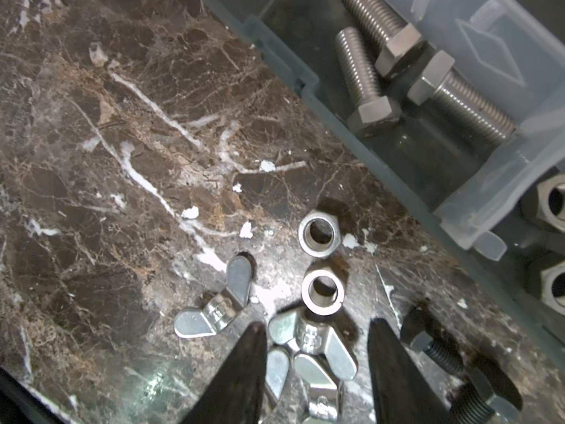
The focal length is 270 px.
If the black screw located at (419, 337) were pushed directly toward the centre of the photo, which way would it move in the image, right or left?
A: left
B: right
A
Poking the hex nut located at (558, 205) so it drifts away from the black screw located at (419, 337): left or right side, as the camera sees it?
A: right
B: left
B
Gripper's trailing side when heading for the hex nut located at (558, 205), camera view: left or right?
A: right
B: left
B
